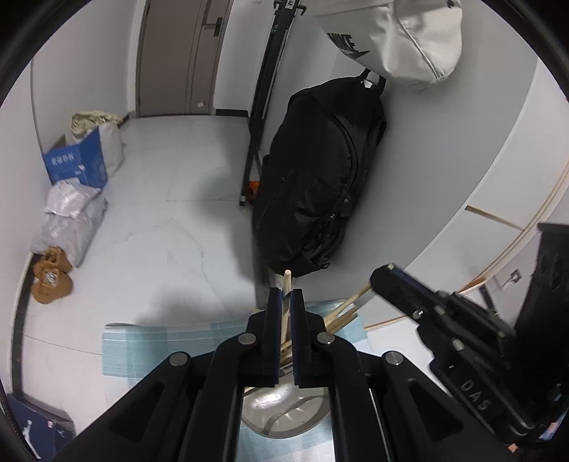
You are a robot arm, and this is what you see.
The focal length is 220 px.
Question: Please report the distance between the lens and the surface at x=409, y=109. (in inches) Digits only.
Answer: 10.6

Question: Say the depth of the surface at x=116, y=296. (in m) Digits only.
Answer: 0.638

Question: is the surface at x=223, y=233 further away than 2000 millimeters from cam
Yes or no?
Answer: no

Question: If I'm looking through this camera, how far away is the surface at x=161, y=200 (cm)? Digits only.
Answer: 100.6

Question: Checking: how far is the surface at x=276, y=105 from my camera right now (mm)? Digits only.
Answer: 1009

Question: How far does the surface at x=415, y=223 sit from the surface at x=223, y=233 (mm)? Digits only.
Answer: 826

